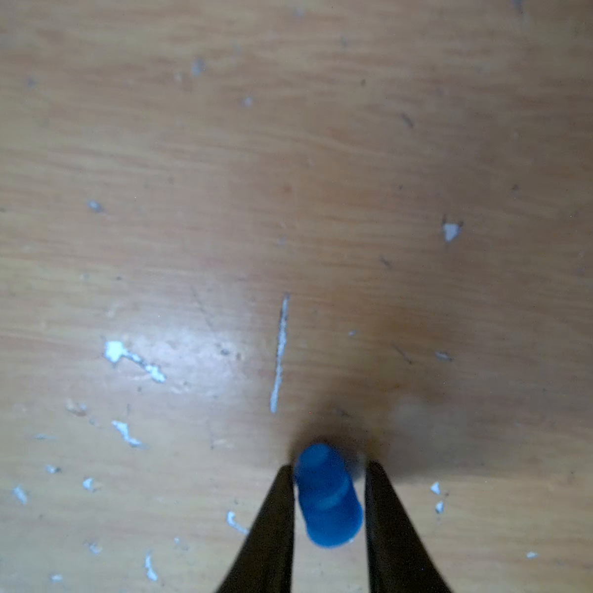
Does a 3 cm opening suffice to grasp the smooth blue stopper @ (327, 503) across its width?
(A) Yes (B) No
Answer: A
